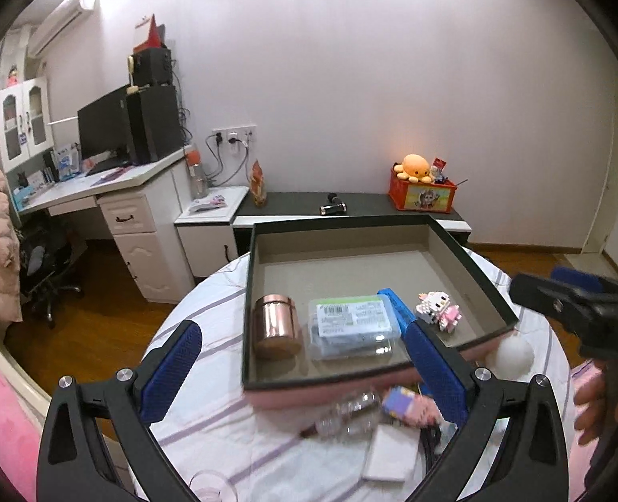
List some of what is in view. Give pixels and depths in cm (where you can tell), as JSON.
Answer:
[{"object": "label", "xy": [353, 327], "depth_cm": 22.5}, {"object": "white ball", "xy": [511, 353]}, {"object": "shallow dark-rimmed tray", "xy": [339, 222], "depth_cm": 35.5}, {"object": "clear bottle", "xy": [347, 419]}, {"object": "white desk", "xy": [118, 187], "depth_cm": 77.2}, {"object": "copper jar", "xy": [275, 325], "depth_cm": 21.5}]

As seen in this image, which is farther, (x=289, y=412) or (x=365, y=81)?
(x=365, y=81)

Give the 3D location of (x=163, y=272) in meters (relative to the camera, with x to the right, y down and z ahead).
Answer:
(-0.715, 0.106, 1.057)

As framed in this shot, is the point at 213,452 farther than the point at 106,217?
No

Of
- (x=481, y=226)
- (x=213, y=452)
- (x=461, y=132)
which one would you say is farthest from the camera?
(x=481, y=226)

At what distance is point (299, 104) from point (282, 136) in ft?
0.645

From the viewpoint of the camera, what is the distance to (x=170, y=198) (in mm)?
1017

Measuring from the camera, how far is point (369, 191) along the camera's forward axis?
4.465ft

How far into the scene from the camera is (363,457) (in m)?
0.149

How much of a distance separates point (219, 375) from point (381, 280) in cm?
23.4

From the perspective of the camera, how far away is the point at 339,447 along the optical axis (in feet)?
0.517

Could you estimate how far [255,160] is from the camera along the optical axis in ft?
4.148

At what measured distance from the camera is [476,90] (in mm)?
939

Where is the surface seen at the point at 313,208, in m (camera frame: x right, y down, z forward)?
(0.022, -0.206, 1.185)

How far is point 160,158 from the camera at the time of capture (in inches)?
37.62

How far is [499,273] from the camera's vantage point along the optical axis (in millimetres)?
323

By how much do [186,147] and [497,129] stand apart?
6.057 ft

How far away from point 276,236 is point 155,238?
2.815ft
